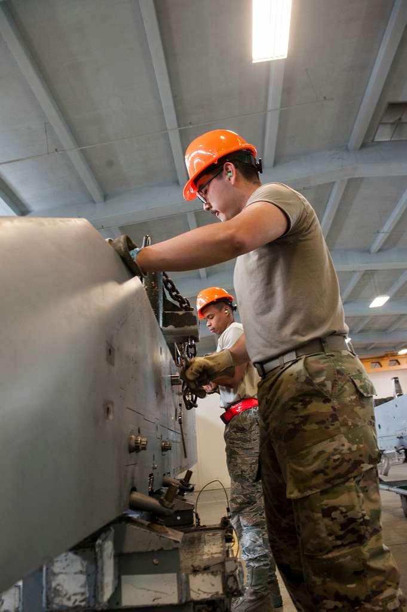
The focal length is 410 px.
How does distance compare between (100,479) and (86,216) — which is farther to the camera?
(86,216)

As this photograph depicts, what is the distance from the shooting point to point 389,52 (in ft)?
12.8

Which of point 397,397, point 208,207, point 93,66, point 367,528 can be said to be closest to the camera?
point 367,528

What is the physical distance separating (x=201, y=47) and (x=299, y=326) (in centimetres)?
339

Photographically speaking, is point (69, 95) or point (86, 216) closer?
point (69, 95)

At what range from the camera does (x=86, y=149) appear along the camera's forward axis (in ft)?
15.0

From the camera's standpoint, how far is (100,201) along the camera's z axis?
530 centimetres

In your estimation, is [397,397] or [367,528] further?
[397,397]

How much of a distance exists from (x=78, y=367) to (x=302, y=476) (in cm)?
73

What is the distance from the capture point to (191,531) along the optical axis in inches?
75.8

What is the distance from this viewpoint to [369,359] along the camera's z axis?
1545 cm

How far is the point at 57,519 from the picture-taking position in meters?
0.65

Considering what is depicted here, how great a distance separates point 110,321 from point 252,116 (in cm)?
419

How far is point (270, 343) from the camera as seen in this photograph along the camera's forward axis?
1.40 metres

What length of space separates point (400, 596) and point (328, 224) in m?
6.06

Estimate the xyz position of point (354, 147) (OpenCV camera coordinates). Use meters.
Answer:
(1.92, -2.02, 5.18)

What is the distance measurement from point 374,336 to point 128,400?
1352 centimetres

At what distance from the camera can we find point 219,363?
73.6 inches

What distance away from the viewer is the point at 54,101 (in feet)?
12.8

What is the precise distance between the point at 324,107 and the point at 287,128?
1.47 ft

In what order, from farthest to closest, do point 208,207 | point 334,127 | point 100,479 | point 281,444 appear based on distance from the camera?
point 334,127
point 208,207
point 281,444
point 100,479

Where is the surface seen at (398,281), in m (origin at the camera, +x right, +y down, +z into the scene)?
(4.54, -0.58, 9.46)

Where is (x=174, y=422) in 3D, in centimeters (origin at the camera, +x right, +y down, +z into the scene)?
(-16, 66, 231)
